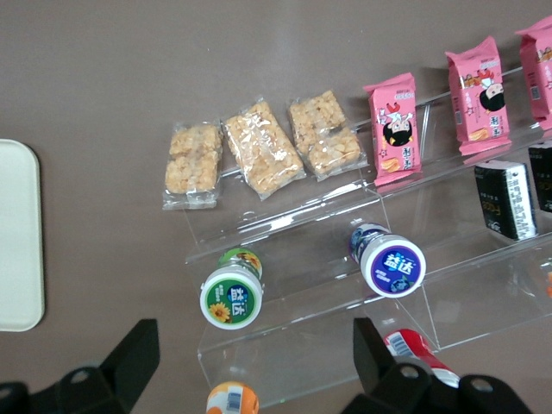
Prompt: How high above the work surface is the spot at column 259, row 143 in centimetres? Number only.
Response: 3.5

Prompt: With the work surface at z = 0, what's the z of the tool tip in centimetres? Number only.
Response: 30.5

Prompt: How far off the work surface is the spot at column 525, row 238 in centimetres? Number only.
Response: 14.2

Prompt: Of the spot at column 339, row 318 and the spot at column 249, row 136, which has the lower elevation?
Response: spot at column 339, row 318

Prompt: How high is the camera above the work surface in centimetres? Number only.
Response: 45.2

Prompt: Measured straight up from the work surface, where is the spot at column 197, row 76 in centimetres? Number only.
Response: 0.0

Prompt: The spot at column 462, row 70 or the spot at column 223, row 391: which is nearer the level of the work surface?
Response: spot at column 462, row 70

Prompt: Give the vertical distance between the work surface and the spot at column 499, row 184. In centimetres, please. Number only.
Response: 13.4

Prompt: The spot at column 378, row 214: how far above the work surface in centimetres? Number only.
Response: 7.5

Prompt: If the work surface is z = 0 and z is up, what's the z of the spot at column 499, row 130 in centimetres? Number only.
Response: 6.6

